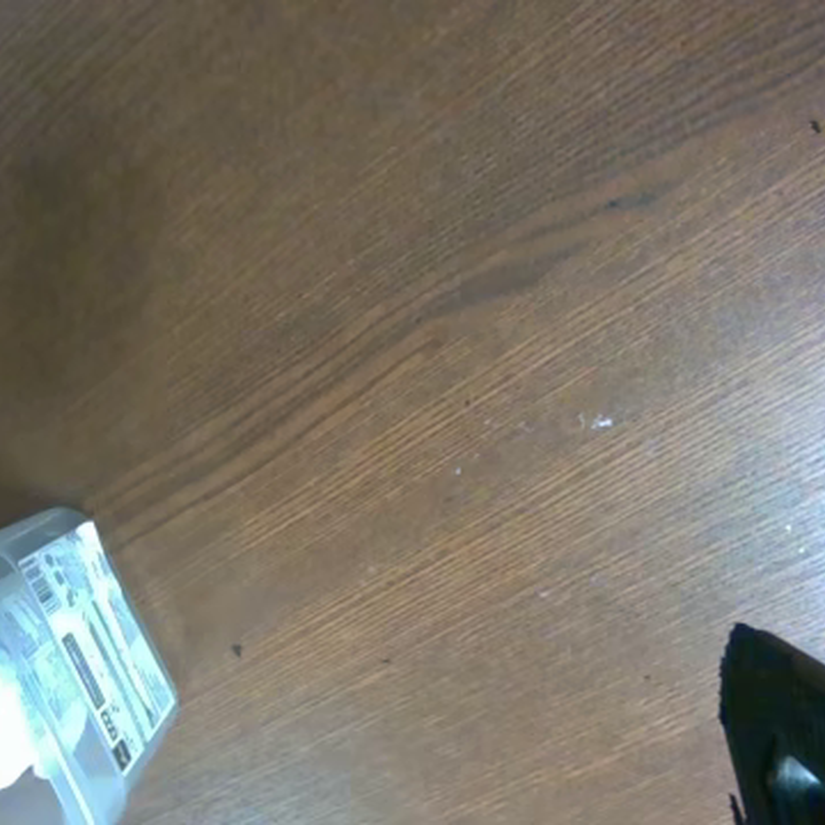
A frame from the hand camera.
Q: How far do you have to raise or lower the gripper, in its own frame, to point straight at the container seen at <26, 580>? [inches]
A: 4.0 down
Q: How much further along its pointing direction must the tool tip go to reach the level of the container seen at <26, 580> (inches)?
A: 6.0
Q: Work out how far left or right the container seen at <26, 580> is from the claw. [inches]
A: 4.1 left
